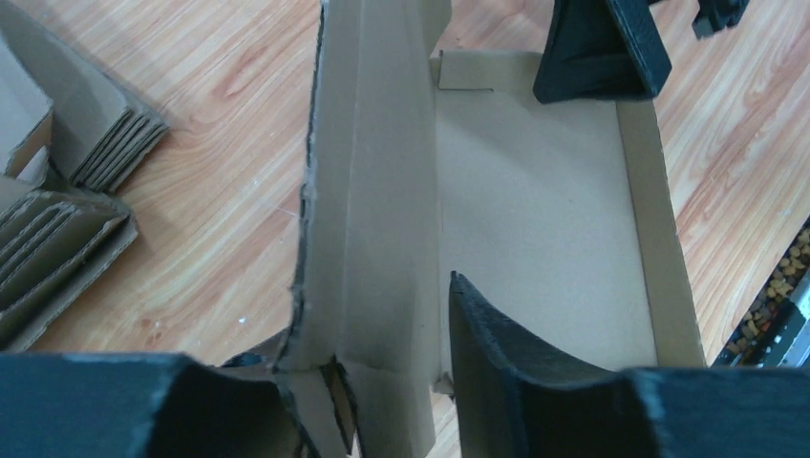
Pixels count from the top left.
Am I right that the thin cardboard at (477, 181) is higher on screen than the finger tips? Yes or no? Yes
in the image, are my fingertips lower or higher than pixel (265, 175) Lower
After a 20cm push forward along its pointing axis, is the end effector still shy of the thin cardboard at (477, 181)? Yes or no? No
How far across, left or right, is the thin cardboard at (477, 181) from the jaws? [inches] Right by 1.7in
